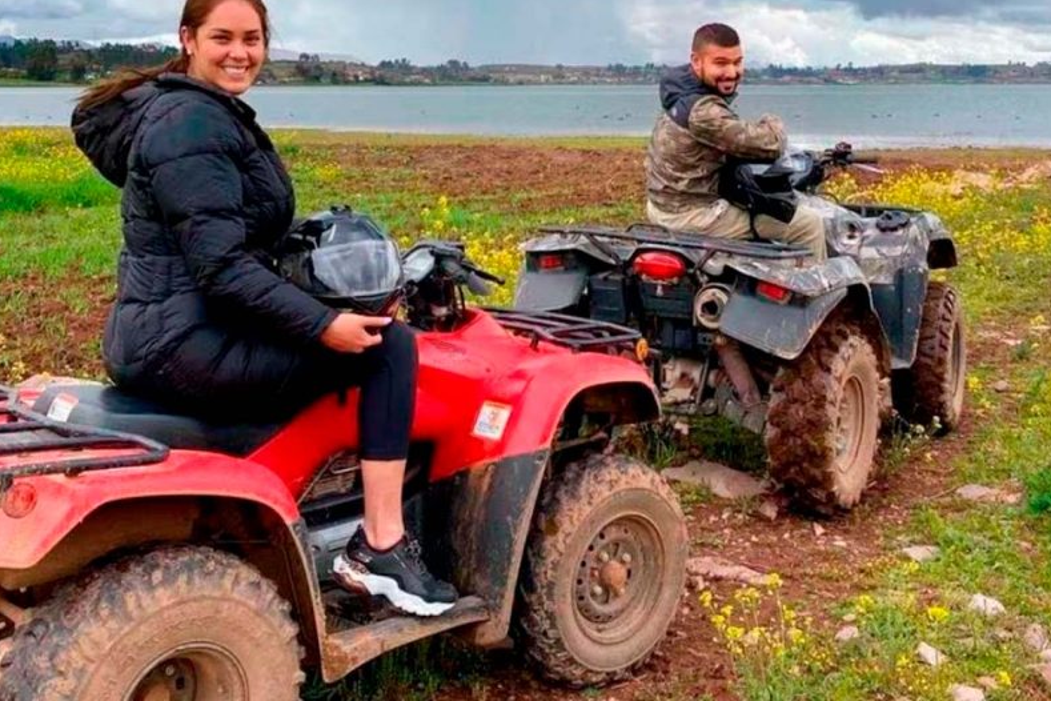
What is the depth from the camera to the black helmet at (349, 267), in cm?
351.8
